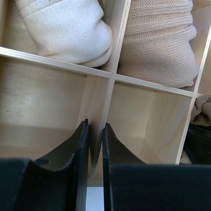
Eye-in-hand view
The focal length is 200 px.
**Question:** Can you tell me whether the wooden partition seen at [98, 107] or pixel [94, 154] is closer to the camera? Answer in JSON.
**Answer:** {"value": "pixel [94, 154]"}

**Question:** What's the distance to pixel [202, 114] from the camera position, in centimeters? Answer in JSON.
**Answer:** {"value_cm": 15.9}

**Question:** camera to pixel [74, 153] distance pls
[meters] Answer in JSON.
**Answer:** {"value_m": 0.086}

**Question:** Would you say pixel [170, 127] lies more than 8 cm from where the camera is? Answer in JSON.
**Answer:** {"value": true}

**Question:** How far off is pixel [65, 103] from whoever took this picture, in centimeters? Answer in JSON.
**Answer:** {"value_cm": 16.5}

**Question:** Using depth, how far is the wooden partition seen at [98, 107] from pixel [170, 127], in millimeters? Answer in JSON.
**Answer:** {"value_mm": 74}

